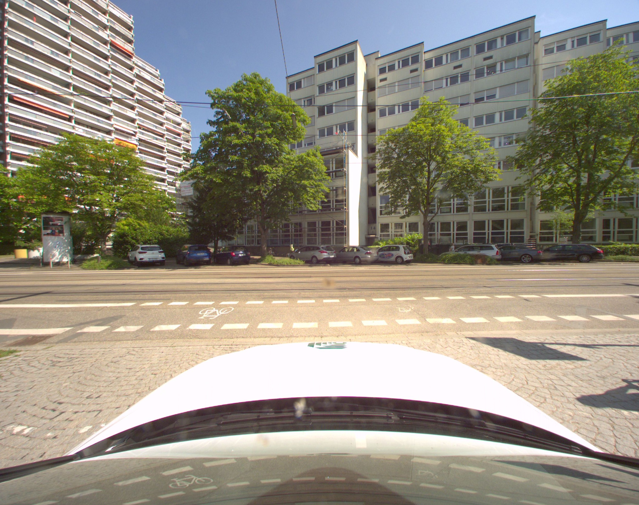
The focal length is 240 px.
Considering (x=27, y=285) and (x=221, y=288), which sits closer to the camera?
(x=221, y=288)

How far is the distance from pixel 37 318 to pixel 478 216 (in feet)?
113

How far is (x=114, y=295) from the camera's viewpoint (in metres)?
7.66

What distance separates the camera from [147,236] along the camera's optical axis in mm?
25075

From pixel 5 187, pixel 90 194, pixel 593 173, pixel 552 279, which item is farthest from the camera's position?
pixel 5 187

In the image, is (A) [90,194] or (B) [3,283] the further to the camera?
(A) [90,194]

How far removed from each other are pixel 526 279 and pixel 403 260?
28.7ft

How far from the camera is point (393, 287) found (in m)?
8.37

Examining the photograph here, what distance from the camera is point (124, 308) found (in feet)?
20.4

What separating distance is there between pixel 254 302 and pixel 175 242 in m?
21.7

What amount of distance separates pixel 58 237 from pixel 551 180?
140 feet

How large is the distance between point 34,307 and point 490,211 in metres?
35.4

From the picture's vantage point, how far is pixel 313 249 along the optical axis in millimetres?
18411

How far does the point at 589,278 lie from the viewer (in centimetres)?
992

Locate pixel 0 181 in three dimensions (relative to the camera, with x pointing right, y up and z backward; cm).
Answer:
(-3880, 829, -2868)

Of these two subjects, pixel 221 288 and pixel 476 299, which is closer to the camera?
pixel 476 299

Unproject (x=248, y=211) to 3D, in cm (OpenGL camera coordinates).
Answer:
(-727, 373, -2311)

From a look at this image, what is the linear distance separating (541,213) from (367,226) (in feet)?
68.2

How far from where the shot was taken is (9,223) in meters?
30.9

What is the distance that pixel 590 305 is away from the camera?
5801 mm

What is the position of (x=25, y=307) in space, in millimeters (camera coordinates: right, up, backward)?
(-8034, -1484, -6423)

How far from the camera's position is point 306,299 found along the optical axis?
6.90 metres

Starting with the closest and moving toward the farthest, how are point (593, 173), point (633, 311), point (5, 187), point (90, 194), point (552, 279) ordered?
point (633, 311), point (552, 279), point (90, 194), point (593, 173), point (5, 187)
